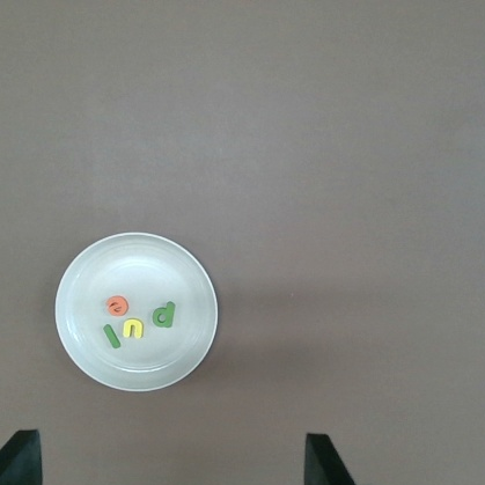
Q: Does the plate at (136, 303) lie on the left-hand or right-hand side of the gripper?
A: left
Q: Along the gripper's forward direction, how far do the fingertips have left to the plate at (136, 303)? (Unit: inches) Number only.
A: 15.8
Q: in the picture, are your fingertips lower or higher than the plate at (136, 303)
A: lower
